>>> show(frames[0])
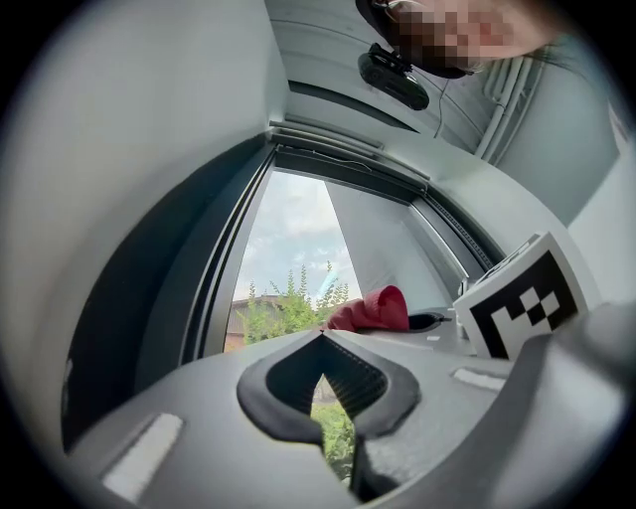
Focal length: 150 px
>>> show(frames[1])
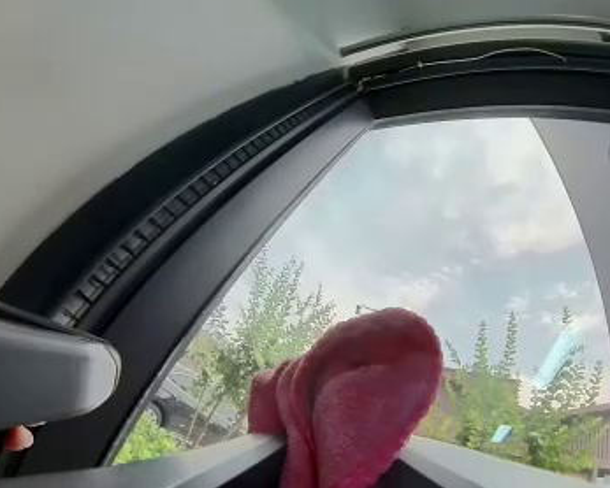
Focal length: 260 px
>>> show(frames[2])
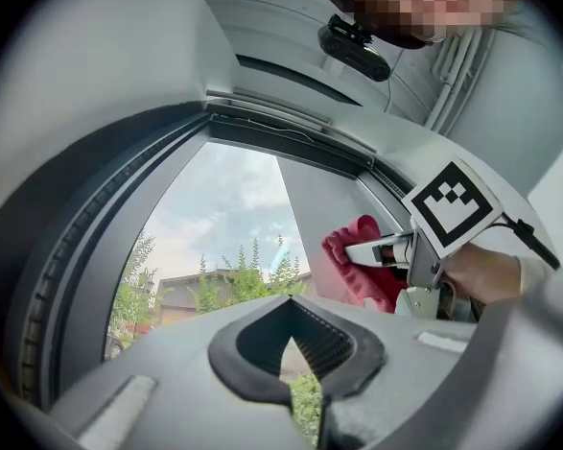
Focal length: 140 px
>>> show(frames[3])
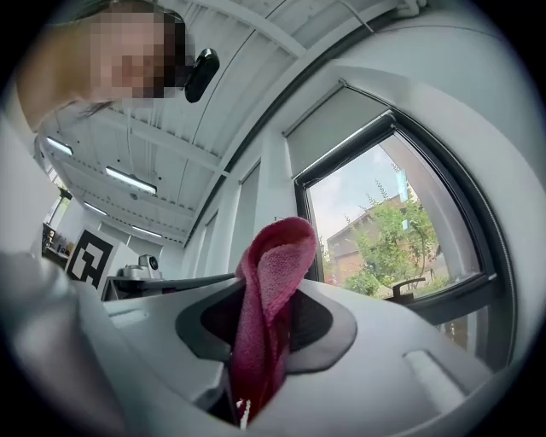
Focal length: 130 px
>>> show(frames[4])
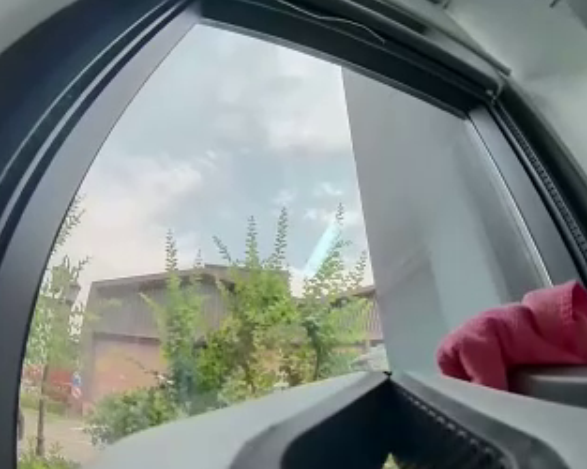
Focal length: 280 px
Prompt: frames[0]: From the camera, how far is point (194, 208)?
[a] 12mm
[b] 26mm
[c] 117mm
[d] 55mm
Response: c

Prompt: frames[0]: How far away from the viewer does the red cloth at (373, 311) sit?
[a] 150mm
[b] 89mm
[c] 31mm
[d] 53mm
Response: a

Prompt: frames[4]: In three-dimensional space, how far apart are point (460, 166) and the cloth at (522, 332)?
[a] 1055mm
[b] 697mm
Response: b

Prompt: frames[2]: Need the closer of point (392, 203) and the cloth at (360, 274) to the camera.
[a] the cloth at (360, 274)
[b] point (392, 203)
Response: a

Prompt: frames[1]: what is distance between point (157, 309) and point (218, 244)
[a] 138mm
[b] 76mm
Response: b

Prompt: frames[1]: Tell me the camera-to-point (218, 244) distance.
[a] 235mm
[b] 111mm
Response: a

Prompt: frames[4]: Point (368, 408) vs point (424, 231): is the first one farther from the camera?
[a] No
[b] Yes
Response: a

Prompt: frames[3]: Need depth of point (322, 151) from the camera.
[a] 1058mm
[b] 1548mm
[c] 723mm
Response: c

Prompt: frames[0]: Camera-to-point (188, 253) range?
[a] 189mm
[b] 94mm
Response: b

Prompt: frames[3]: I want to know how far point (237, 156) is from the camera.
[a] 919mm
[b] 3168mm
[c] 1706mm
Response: c

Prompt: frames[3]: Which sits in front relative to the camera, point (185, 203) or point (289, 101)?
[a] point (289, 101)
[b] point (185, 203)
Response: a

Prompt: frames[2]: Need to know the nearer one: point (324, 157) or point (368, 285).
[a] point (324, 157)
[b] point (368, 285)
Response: b

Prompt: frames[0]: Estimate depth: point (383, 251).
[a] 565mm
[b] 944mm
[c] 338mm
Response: b

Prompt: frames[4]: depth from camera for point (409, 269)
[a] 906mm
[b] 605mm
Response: a

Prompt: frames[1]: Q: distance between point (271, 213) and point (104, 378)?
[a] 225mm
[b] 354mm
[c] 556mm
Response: a

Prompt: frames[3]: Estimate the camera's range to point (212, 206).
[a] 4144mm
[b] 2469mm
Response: b

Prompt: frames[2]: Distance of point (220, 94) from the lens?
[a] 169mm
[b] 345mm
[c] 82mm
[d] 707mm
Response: b

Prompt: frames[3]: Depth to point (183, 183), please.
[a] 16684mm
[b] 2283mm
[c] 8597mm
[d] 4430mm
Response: b

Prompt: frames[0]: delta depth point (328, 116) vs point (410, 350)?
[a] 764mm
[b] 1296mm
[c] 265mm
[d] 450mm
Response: a

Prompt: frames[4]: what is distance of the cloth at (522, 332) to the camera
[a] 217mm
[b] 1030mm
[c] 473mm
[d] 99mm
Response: d

